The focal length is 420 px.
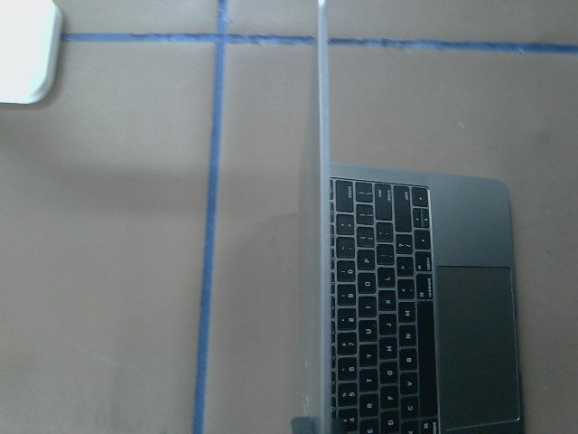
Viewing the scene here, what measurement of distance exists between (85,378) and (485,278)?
1.249 ft

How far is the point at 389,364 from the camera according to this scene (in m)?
0.336

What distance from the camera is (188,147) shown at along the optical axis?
1.396 feet

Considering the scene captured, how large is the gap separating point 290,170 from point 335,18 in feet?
0.566

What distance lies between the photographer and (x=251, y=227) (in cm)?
41.2

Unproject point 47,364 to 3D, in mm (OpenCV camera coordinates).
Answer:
(-230, 138, 398)

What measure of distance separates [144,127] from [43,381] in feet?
0.863

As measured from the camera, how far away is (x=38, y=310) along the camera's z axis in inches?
15.98

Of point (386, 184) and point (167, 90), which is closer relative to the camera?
point (386, 184)

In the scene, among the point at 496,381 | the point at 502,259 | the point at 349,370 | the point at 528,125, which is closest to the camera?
the point at 349,370

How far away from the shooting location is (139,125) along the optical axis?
1.416 feet

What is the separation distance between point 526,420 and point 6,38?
2.084ft

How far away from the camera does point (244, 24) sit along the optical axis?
443 mm

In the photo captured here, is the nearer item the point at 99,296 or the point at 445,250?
the point at 445,250

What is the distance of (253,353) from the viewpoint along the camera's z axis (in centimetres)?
39.4

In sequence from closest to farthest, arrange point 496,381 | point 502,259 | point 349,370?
point 349,370, point 496,381, point 502,259

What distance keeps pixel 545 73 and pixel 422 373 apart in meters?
0.325

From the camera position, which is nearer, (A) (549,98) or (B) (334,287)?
(B) (334,287)

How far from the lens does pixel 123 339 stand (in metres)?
0.400

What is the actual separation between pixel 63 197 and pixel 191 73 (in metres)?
0.181

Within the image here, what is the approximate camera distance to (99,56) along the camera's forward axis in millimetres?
445

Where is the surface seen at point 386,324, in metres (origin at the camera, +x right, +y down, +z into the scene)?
(0.080, 0.085, 0.343)

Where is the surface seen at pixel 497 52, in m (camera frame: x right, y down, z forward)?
(0.214, -0.171, 0.431)
